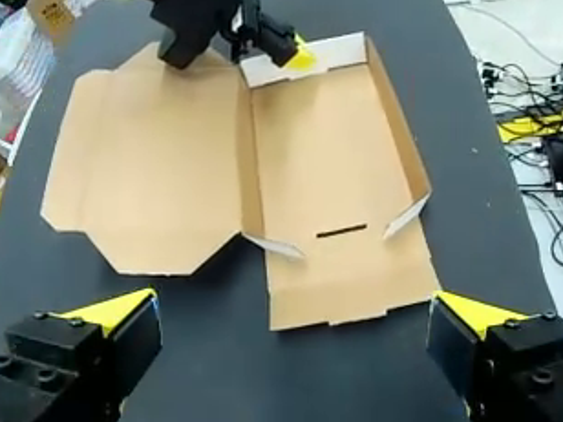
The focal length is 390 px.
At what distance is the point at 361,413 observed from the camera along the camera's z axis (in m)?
0.266

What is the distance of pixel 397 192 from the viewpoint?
331 mm

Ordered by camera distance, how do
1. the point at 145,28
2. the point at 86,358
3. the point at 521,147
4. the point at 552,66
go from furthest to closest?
the point at 552,66
the point at 521,147
the point at 145,28
the point at 86,358

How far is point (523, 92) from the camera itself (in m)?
1.140

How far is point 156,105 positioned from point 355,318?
271mm

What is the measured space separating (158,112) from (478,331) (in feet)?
1.131

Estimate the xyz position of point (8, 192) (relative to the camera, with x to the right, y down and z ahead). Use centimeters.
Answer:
(-42.8, -1.4, 49.6)

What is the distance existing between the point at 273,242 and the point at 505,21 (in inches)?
63.83

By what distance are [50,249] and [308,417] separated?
0.357 meters

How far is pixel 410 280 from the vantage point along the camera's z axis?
0.296 metres

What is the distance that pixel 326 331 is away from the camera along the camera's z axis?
30.2cm

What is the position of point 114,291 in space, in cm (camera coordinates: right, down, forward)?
(-17.3, 8.7, 37.0)

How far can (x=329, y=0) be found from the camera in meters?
0.471

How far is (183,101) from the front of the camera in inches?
14.25

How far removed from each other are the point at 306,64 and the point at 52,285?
39.2 cm

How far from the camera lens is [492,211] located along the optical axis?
30.1 cm

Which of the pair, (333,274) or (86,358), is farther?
(333,274)

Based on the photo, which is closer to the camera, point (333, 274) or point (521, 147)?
point (333, 274)

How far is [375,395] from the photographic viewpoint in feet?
0.884

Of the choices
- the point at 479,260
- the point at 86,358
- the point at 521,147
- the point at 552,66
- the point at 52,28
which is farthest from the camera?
the point at 52,28

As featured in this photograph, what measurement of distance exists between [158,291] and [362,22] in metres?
0.393

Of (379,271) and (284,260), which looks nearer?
(379,271)

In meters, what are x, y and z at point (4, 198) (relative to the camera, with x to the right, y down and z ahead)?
(-0.434, -0.005, 0.493)
